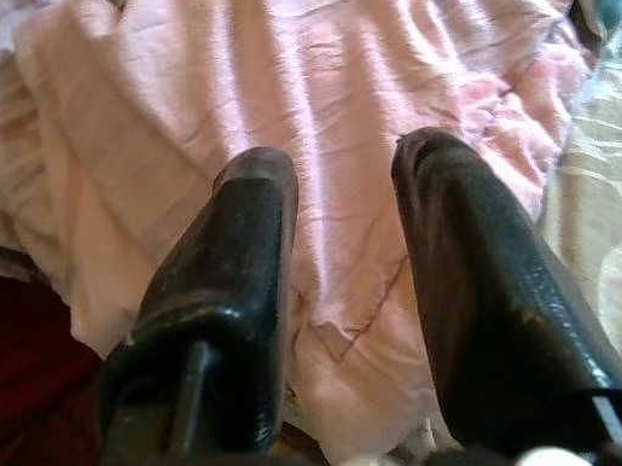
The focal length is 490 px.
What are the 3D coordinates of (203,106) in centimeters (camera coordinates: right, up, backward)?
(-4.5, 5.3, -20.3)

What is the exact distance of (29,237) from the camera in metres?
0.279

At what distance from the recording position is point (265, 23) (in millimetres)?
210

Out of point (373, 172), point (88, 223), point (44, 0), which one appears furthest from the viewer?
point (44, 0)

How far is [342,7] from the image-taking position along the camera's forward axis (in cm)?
22.1

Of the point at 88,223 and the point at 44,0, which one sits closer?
the point at 88,223

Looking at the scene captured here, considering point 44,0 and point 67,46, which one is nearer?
point 67,46

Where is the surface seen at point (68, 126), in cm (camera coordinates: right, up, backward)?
(-11.8, 5.2, -23.9)

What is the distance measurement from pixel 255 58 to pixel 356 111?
0.049 metres

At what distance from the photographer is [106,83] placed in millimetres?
215

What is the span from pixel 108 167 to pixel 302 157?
0.095m

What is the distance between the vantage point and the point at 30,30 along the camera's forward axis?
0.259m

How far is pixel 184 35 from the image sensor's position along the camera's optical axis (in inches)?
8.37

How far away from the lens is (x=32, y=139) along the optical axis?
0.263 metres

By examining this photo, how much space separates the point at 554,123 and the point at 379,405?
0.523 ft

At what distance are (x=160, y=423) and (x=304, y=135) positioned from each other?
0.153m

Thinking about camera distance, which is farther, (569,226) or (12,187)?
(12,187)

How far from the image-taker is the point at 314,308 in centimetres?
20.1

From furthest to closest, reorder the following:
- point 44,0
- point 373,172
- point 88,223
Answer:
point 44,0, point 88,223, point 373,172

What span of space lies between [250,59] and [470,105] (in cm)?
10.2

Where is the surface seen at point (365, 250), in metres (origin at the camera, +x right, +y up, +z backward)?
(0.022, -0.007, -0.200)

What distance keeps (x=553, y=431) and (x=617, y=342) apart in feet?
0.492

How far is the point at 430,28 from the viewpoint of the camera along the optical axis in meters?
0.223
